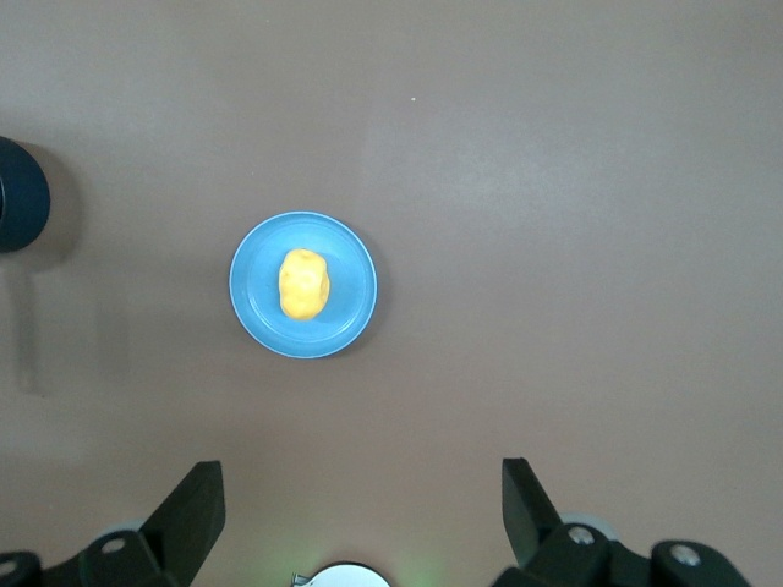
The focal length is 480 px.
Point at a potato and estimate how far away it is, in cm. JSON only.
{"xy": [302, 285], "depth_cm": 60.6}
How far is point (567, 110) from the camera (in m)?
0.608
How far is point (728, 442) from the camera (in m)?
0.672
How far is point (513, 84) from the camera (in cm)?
60.6
